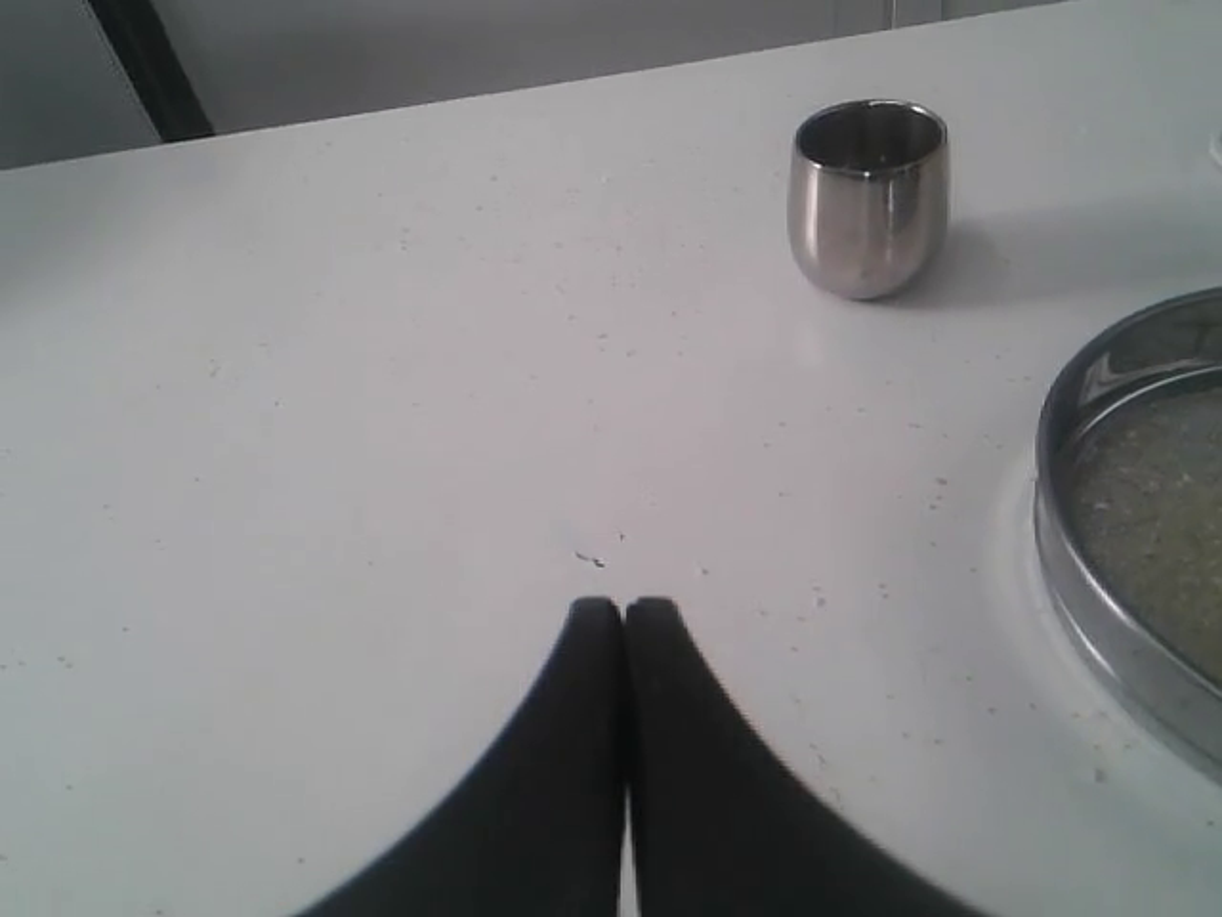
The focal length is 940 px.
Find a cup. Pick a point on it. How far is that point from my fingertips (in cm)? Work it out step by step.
Where the fingertips would meet: at (620, 666), depth ≈ 12.0 cm
Cup: at (869, 195), depth ≈ 42.0 cm
Ahead = object depth - fingertip depth = 42.0 - 12.0 = 30.0 cm
Right of the fingertips ≈ 11.5 cm
Down from the fingertips ≈ -13.0 cm
Total distance = √(ahead² + right² + down²) = √(30.0² + 11.5² + (-13.0)²) = 34.7 cm
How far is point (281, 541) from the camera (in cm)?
40.0
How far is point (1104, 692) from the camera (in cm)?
29.9
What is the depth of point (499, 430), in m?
0.434
